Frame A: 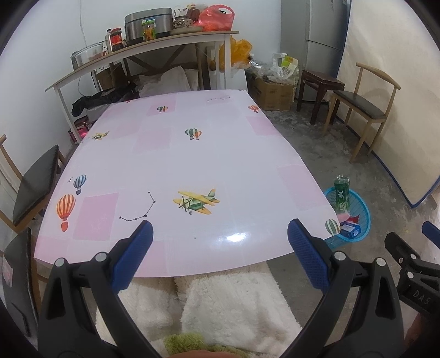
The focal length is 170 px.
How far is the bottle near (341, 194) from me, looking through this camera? Approximately 534 mm.
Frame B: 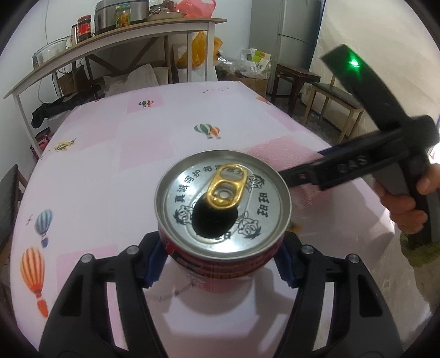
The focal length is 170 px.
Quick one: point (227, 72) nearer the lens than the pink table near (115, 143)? no
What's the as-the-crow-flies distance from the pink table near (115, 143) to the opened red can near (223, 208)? About 263 mm, straight-line.
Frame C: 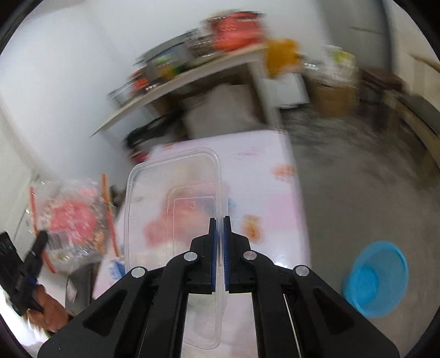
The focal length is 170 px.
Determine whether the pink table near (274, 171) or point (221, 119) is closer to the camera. The pink table near (274, 171) is closer.
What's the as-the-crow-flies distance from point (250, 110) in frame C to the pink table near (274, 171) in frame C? My estimate is 1038 mm.
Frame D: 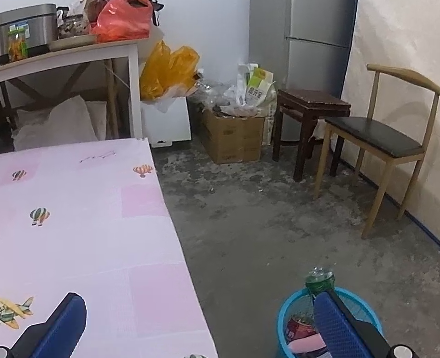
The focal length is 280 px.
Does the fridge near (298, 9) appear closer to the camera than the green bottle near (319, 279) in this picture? no
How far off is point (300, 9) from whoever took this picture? I'd estimate 1522 mm.
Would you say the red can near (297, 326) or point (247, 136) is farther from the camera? Point (247, 136) sits farther back.
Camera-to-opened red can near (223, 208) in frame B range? About 69 mm from the camera.
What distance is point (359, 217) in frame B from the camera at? That's 162 mm.
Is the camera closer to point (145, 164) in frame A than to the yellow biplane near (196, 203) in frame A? no
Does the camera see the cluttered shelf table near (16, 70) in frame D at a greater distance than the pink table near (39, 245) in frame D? yes
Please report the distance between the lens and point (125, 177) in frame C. I'd estimate 1759 mm.
